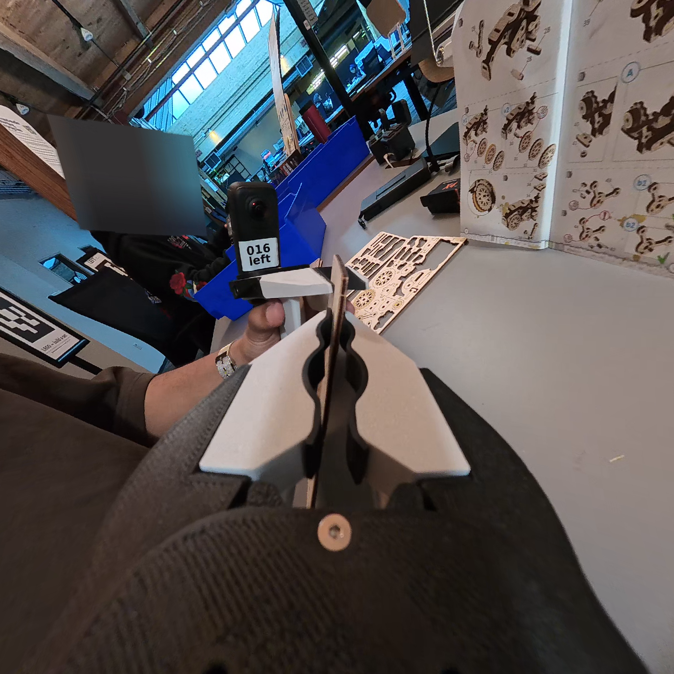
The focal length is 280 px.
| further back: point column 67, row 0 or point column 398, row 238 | point column 67, row 0 |
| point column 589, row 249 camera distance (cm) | 19.4 |
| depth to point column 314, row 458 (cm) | 7.6 |
